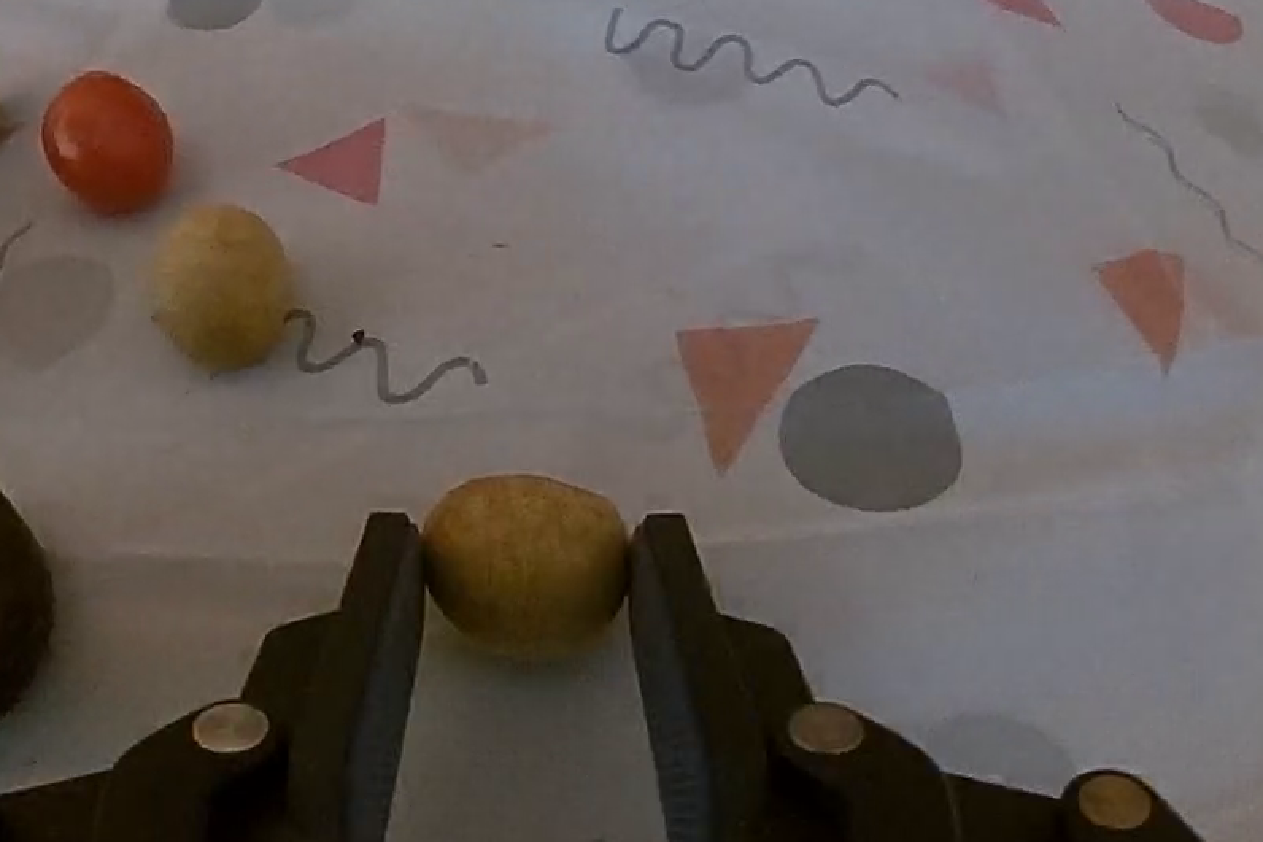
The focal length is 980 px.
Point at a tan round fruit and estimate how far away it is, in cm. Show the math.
Location: (523, 560)
Edges: (524, 475), (524, 656)
Apparent size = 656 - 475 = 181 px
Real size ~ 2.3 cm
Depth = focal length * real size / apparent size = 980 * 2.3 / 181 = 12.5 cm
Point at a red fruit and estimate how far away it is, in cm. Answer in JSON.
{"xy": [108, 143], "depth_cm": 18.4}
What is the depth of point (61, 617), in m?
0.131
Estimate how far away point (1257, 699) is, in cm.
10.5
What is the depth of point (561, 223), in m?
0.185
